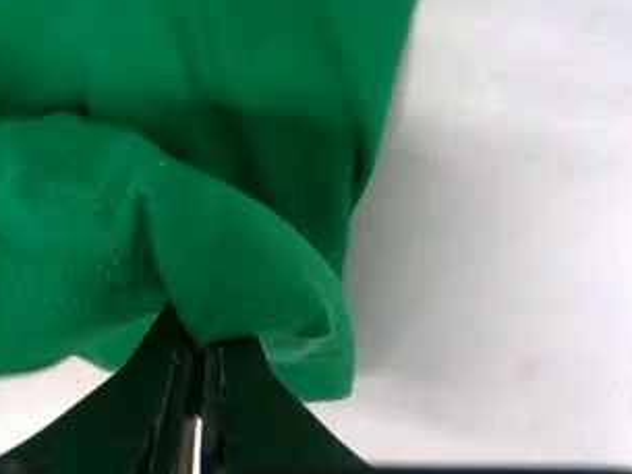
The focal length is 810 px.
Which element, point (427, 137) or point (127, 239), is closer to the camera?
point (127, 239)

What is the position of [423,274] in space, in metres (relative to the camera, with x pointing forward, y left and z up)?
(0.256, -0.033, -0.011)

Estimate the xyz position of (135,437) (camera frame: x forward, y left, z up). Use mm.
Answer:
(82, 19, -21)

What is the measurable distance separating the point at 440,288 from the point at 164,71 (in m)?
0.107

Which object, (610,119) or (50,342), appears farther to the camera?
(610,119)

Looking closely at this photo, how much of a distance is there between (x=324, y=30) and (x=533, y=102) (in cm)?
6.1

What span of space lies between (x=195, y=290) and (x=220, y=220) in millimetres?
13

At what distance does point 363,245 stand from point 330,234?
0.016 metres

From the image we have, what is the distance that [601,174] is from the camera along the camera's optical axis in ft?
0.771

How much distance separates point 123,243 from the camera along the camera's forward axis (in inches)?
5.21

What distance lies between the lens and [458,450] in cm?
28.0

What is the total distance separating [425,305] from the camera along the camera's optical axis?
0.260 m

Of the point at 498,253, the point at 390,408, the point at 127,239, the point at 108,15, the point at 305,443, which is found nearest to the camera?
the point at 305,443

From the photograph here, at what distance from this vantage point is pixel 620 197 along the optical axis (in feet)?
0.777

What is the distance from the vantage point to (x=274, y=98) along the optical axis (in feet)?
0.755

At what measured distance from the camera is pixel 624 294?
24.9cm

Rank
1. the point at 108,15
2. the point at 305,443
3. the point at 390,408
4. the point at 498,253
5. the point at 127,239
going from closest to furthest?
1. the point at 305,443
2. the point at 127,239
3. the point at 108,15
4. the point at 498,253
5. the point at 390,408

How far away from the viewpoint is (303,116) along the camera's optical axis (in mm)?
232

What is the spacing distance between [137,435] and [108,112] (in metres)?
0.170

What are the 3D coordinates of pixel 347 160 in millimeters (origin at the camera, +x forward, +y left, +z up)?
(237, -9, 22)

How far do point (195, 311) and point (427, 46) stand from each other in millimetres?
128

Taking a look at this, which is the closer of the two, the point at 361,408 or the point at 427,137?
the point at 427,137

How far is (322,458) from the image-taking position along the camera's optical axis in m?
0.078
